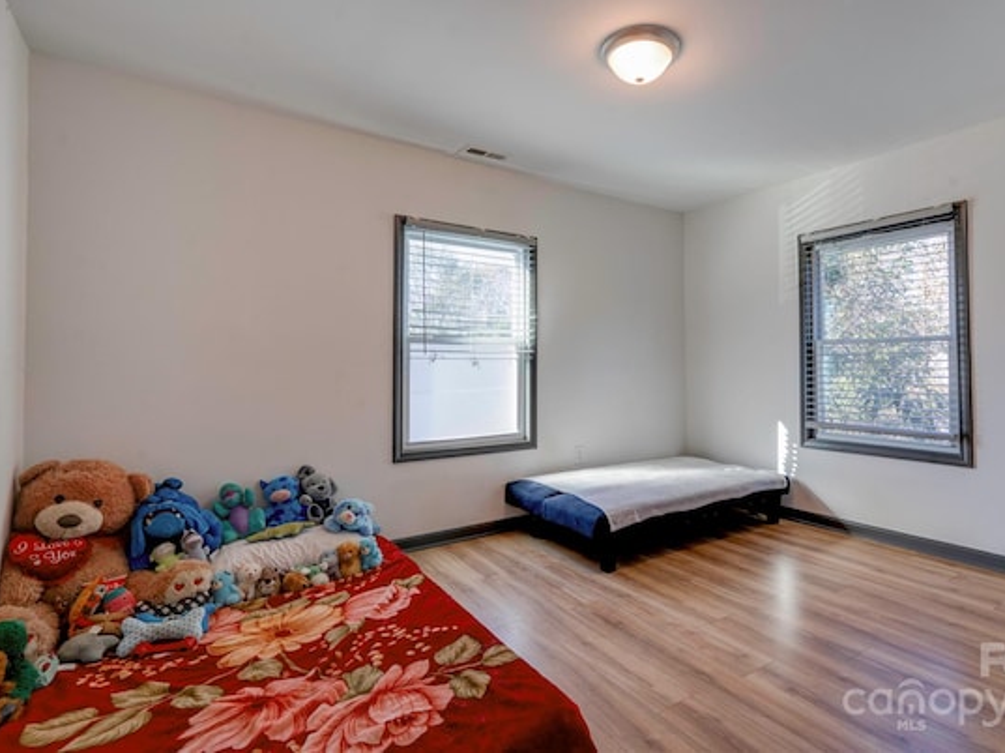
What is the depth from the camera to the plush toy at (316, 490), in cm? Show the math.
Opposite edges: (310, 465), (319, 522)
Real size across the view: about 30.4 cm
Apparent size = sqrt((319 - 310)^2 + (522 - 465)^2) = 58 px
Focal length: about 560 px
Depth = focal length * real size / apparent size = 560 * 30.4 / 58 = 293.5 cm
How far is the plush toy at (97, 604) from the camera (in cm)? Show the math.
Opposite edges: (69, 608), (136, 608)
Real size across the view: about 24.0 cm
Apparent size = 136 - 69 = 67 px
Depth = focal length * real size / apparent size = 560 * 24.0 / 67 = 200.6 cm
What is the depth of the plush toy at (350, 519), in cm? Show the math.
Opposite edges: (323, 520), (379, 528)
Real size across the view: about 27.9 cm
Apparent size = sqrt((379 - 323)^2 + (528 - 520)^2) = 57 px
Depth = focal length * real size / apparent size = 560 * 27.9 / 57 = 274.1 cm
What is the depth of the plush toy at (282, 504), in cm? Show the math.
Opposite edges: (277, 476), (286, 523)
Real size across the view: about 24.4 cm
Apparent size = sqrt((286 - 277)^2 + (523 - 476)^2) = 48 px
Depth = focal length * real size / apparent size = 560 * 24.4 / 48 = 284.7 cm
